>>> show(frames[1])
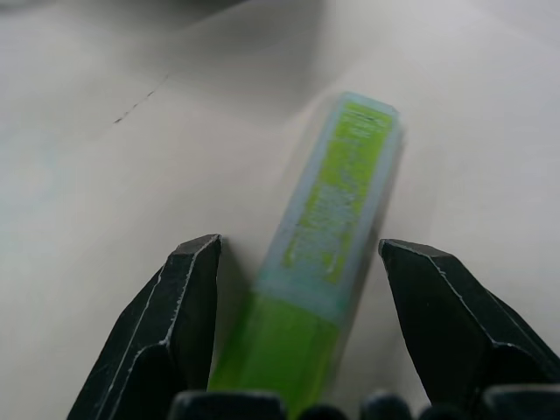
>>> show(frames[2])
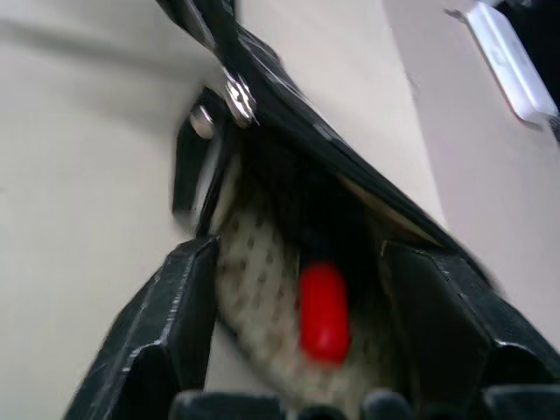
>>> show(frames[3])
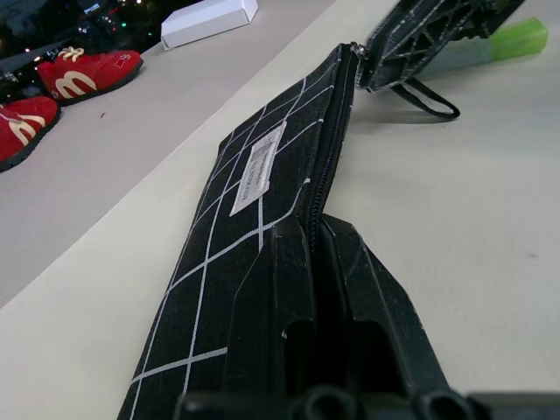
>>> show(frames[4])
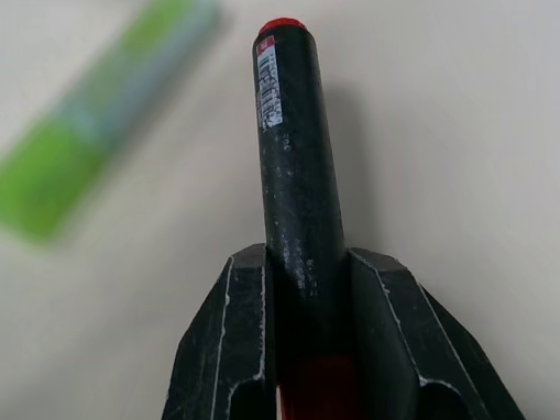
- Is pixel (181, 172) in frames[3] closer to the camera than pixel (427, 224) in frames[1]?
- no
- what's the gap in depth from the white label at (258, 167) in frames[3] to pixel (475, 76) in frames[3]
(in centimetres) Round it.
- ~7 centimetres
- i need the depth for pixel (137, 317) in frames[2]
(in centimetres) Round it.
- ~6 centimetres
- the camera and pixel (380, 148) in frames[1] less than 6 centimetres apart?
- no
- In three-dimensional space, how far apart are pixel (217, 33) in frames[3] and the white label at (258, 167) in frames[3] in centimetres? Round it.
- ~54 centimetres
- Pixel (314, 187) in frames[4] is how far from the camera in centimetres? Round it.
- ~10 centimetres
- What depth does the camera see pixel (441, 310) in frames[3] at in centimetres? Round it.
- ~14 centimetres
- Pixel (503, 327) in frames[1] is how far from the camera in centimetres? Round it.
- ~6 centimetres
